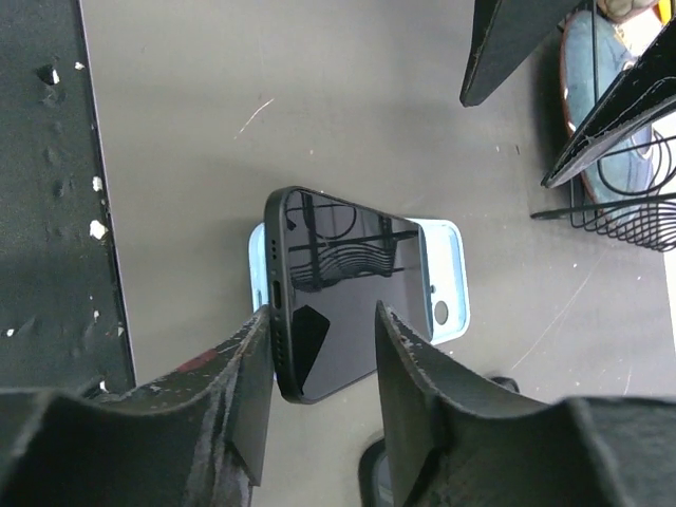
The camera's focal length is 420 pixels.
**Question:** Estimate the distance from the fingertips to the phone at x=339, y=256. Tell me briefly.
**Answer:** Approximately 0.029m.

